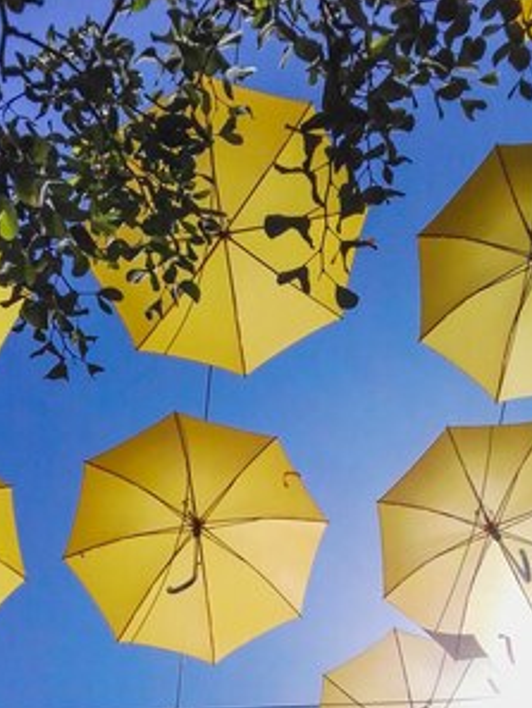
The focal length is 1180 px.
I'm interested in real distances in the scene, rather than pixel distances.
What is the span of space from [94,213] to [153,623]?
290 centimetres

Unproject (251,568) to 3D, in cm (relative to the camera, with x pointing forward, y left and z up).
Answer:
(664, 8, -122)

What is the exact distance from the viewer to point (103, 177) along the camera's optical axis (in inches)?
185

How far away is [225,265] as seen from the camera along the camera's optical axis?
20.0 feet

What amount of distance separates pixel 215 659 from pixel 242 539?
71 centimetres

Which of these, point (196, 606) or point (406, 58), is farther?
point (196, 606)

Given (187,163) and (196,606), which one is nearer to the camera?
(187,163)

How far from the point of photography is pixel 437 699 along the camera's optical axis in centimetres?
694

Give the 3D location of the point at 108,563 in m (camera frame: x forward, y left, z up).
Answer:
(6.55, 0.89, -1.18)

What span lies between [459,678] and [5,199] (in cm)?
458

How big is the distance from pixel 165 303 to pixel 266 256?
0.57 meters

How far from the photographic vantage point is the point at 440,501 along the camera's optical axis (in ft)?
21.2

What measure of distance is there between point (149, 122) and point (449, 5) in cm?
119

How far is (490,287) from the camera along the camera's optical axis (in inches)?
231

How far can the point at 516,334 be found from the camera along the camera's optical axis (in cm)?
597

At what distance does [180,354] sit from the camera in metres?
6.13

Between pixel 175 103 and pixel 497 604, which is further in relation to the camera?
pixel 497 604

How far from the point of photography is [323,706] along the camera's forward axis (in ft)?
22.7

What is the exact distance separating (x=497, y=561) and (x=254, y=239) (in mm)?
2283

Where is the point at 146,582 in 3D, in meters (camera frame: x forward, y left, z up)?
(6.63, 0.68, -1.30)

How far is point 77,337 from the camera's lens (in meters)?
5.00
